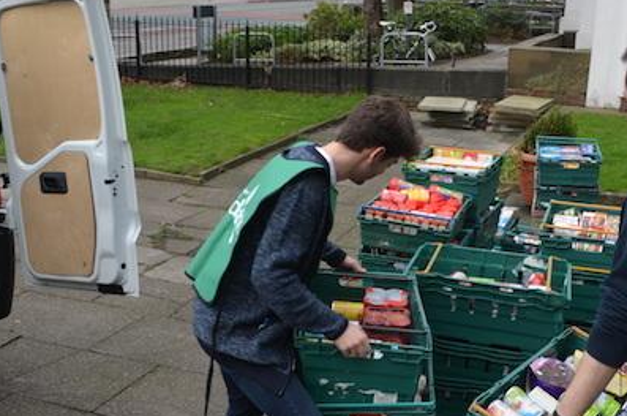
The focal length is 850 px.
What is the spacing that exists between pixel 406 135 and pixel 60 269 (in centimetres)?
251

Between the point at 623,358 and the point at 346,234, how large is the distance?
19.4 ft

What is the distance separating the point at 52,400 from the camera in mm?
4936

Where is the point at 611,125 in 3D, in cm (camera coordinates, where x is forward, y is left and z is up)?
(1188, -428, 118)

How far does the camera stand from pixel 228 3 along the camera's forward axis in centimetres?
4898

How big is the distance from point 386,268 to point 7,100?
7.18 ft

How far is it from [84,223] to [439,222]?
1.91m

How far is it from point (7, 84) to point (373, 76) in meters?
11.5

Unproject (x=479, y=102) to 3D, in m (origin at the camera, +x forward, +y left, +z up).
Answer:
(14.71, -2.90, 1.86)

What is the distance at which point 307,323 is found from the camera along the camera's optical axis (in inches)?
114

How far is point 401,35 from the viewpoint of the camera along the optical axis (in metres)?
17.2

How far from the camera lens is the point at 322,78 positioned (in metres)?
15.8

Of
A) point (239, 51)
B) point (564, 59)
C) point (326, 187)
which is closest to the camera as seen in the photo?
point (326, 187)

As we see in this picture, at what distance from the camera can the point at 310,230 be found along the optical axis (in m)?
2.92

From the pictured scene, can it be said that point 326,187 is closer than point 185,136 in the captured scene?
Yes

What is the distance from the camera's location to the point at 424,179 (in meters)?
5.62

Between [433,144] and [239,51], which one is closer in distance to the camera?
[433,144]

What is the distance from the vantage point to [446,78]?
1513cm

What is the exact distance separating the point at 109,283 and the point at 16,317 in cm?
171

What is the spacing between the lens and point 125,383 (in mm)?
5133

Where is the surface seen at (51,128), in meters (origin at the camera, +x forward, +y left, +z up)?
(4.63, 1.37, 0.41)

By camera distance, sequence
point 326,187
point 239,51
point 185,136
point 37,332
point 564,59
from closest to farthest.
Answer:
point 326,187
point 37,332
point 185,136
point 564,59
point 239,51
